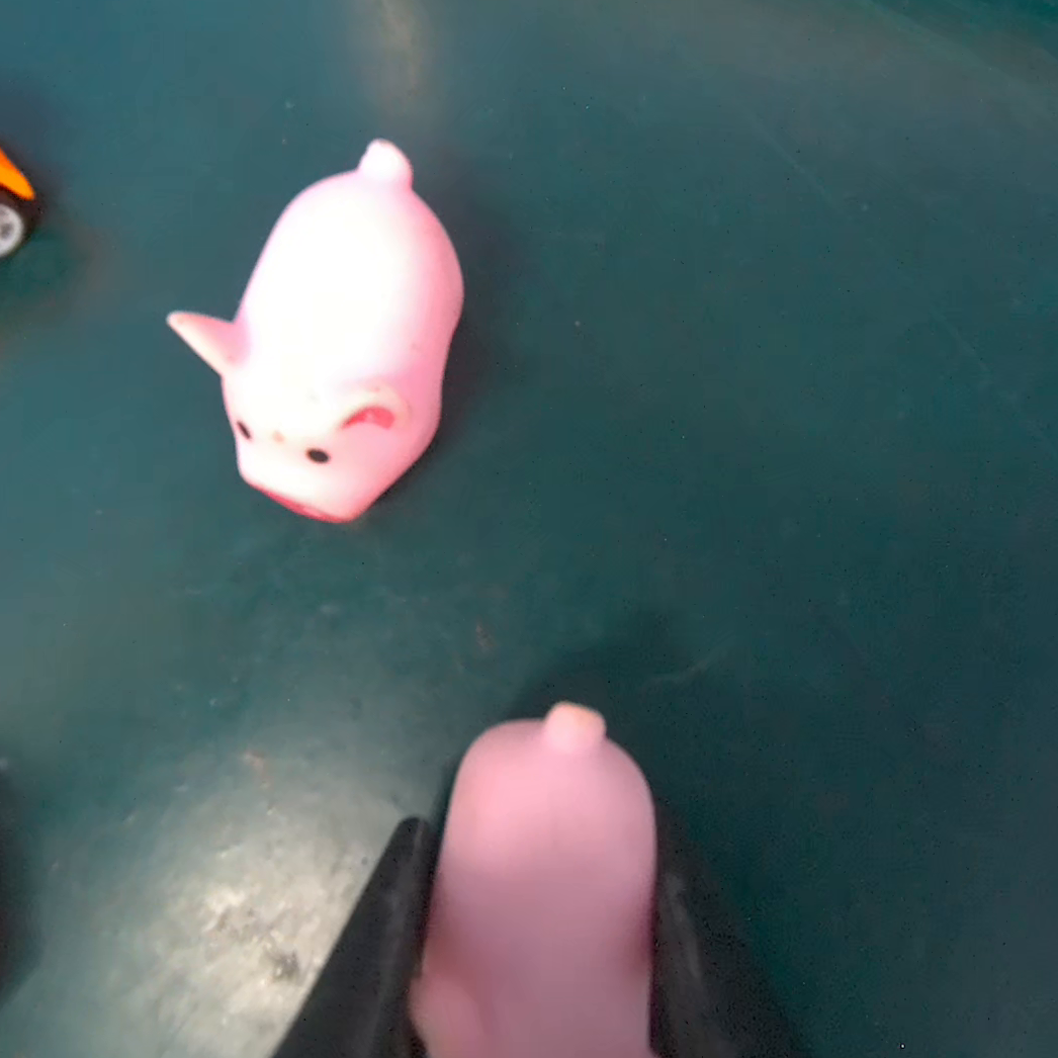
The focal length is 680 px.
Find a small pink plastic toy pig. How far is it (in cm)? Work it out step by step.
Pixel: (330, 354)
Edges: (237, 441), (449, 242)
Apparent size = √((449 − 237)² + (441 − 242)²) = 291 px
Physical size ≈ 4.0 cm
Depth = focal length × physical size / apparent size = 680 × 4.0 / 291 = 9.3 cm
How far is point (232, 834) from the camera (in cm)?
10.5
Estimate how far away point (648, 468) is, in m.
0.111
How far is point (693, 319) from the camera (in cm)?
11.5
